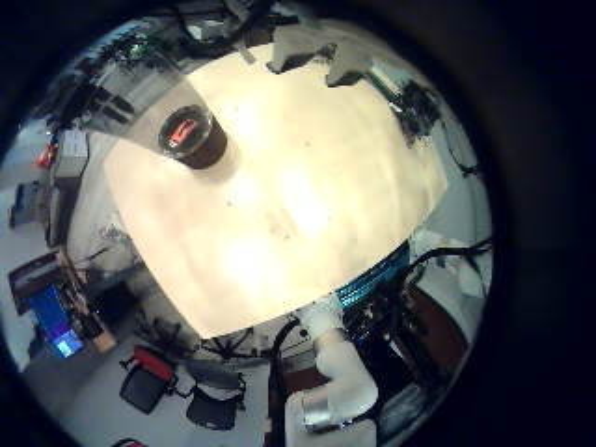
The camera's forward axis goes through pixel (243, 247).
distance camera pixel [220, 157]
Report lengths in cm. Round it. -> Around 27 cm.
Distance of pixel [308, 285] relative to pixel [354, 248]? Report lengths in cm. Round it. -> The distance is about 15 cm.
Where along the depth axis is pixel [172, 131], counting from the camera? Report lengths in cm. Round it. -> It's roughly 14 cm from the lens.
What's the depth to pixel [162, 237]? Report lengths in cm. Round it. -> 35 cm, roughly.
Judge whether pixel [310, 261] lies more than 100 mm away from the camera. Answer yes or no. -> yes
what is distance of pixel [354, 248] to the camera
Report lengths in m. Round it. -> 0.28 m from the camera.
